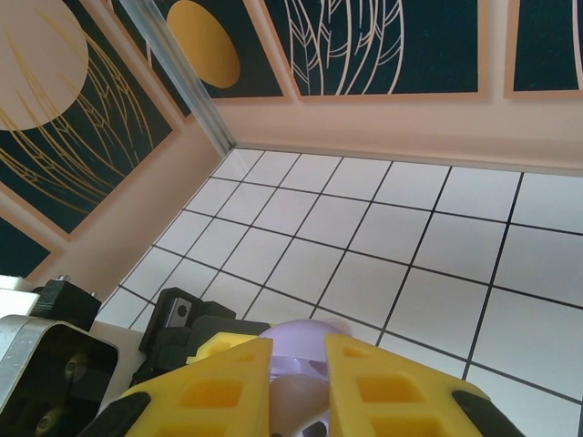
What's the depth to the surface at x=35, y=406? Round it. Around 0.11 m
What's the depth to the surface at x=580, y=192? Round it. Around 0.47 m
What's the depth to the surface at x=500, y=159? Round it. Around 0.55 m
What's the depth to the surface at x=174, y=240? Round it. Around 0.72 m
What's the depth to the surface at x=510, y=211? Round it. Around 0.49 m
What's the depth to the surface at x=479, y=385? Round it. Around 0.37 m
